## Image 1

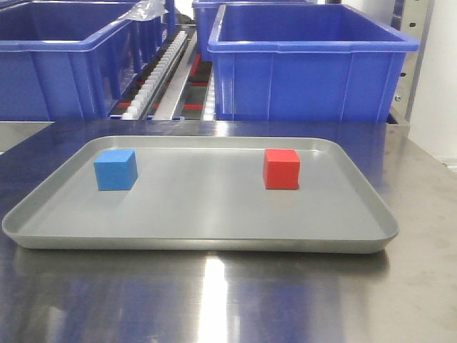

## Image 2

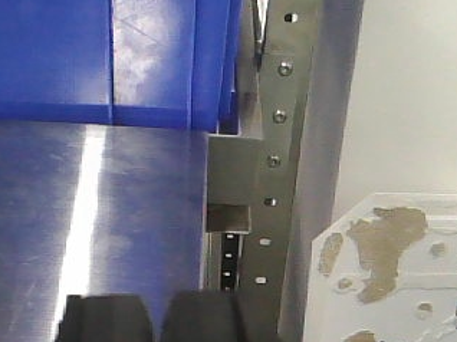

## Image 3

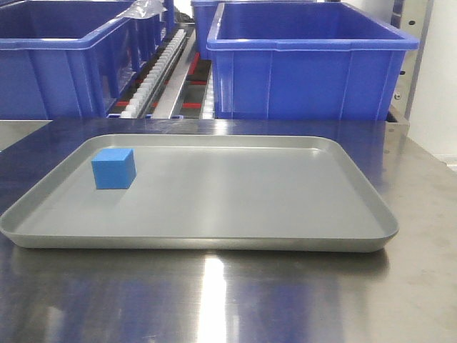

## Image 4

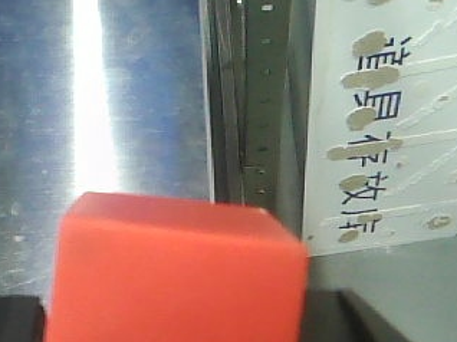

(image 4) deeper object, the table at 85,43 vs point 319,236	point 319,236
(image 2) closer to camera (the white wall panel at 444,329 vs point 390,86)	point 390,86
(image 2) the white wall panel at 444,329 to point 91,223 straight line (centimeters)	58.8
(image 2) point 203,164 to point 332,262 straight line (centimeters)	36.9
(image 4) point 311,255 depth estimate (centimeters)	118.3
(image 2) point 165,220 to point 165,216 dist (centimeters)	0.6
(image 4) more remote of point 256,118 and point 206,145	point 256,118
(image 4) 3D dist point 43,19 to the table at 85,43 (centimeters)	3.6
